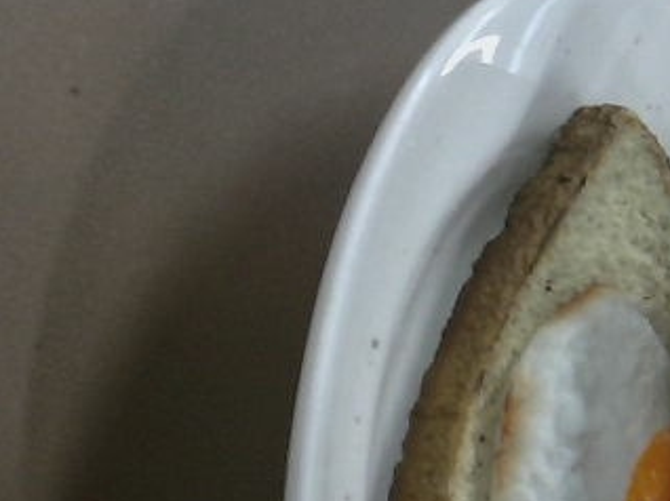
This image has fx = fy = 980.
What's the distance from my viewpoint to the spot at (466,352) (mm)? No need to be exact. Roughly 178 mm.
Let me know the depth of the spot at (418,171). In mm, please. No need to be exact. I'd estimate 156 mm.
Estimate the camera's range to the spot at (224,348). In mm, please. No need to be exact. Somewhere near 161 mm.
